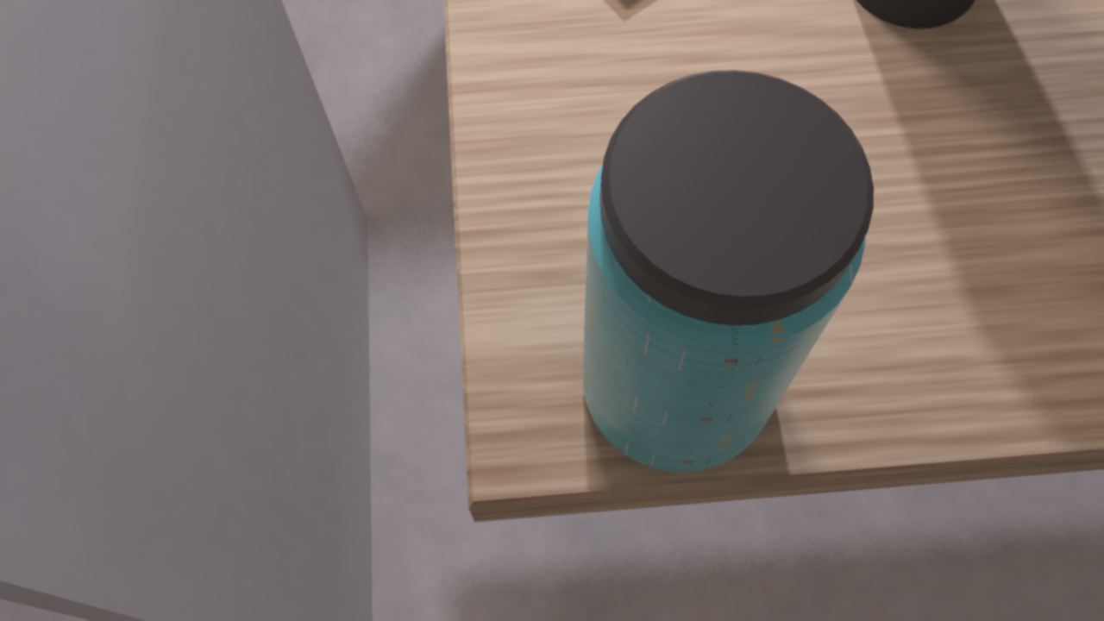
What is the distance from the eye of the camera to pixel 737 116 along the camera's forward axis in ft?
0.821

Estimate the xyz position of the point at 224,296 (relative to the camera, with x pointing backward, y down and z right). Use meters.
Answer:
(-0.668, -0.009, -0.215)

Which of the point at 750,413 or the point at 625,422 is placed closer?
the point at 750,413

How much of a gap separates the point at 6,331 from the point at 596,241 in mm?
258

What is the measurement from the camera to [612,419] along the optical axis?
34.4cm

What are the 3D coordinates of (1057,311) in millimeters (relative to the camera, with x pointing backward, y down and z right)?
(-393, 1, 195)

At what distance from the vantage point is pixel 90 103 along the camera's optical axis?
1.587 ft

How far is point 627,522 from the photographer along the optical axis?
113.5 cm

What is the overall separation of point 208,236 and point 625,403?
1.352ft

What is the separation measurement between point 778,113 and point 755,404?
0.299 ft

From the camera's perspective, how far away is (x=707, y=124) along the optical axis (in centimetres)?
24.9

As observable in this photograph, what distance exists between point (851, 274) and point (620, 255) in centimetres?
5.9

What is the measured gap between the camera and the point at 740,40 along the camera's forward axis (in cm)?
44.4

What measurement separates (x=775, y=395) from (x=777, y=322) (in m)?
0.065

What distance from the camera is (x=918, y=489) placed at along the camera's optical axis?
1143mm

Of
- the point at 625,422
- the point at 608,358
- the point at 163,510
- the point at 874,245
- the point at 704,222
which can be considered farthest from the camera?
the point at 163,510

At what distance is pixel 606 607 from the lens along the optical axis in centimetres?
109.9

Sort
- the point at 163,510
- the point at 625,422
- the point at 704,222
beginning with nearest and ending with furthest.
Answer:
the point at 704,222 < the point at 625,422 < the point at 163,510

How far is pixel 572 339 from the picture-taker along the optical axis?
1.285 feet

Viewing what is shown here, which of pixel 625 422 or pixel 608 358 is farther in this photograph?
pixel 625 422

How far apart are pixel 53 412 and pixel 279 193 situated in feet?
1.437

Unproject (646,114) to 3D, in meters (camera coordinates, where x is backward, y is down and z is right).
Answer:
(-0.251, -0.048, 0.023)
